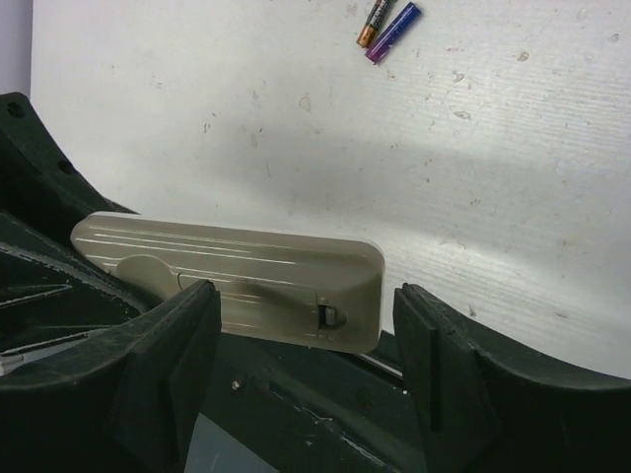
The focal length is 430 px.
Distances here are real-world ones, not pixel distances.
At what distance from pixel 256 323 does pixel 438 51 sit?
21.0 centimetres

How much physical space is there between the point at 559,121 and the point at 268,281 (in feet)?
0.625

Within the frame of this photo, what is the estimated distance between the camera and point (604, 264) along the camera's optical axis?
0.231m

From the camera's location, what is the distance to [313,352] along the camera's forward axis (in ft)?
1.152

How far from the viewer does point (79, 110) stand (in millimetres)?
522

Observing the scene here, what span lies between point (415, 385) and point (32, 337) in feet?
0.548

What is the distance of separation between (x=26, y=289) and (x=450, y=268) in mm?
233

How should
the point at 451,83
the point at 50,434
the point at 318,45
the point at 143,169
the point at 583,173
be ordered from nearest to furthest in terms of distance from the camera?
the point at 50,434, the point at 583,173, the point at 451,83, the point at 318,45, the point at 143,169

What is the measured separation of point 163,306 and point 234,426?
339 millimetres

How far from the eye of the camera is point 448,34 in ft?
0.874

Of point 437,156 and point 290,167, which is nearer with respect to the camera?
point 437,156

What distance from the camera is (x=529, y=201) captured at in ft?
0.818

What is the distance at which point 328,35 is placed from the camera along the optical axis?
315 millimetres

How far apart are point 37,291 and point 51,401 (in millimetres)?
147

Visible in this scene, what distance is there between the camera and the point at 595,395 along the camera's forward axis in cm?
4.5

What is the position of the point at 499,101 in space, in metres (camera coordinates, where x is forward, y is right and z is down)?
(0.253, 0.109, -0.080)

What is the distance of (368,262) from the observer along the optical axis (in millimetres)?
149

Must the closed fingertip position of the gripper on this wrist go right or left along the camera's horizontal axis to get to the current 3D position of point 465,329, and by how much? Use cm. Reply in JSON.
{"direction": "right", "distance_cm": 3.8}

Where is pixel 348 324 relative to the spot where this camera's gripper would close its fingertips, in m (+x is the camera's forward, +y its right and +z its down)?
(0.007, 0.015, 0.014)

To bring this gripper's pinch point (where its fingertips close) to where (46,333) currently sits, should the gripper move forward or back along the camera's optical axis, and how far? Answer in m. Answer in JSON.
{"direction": "forward", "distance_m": 0.036}

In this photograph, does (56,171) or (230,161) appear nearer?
(56,171)

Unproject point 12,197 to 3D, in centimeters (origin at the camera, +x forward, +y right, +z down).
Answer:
(19.6, -14.1, -1.8)

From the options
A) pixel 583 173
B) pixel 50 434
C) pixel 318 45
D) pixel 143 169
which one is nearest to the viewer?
pixel 50 434

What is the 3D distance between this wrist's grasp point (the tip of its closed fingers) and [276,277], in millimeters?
13

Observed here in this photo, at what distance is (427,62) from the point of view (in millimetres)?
275

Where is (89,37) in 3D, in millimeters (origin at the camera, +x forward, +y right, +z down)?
(495, -265, -232)

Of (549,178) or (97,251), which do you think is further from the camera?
(549,178)
